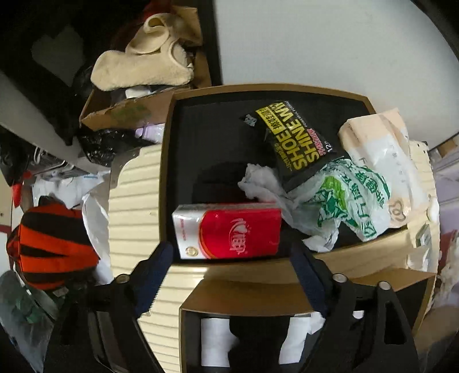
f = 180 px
Camera-to-red tissue pack range? [mm] Roughly is fine.
150 mm

Estimate how far the green-printed plastic bag located at (350,198) lies from the crumpled white tissue located at (258,181) in the physical scene. [mm] Roughly is fine.
93 mm

The red tissue pack length? [mm] Roughly is fine.
96 mm

